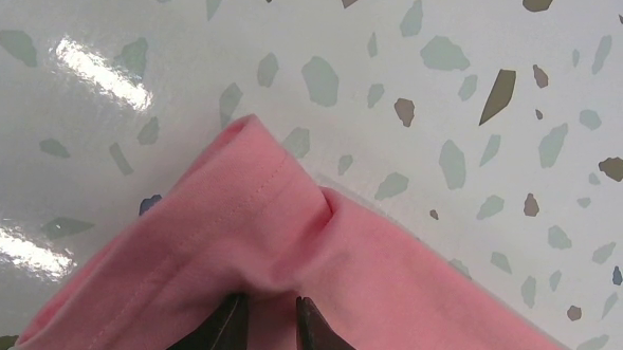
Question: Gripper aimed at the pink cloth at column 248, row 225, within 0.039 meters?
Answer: yes

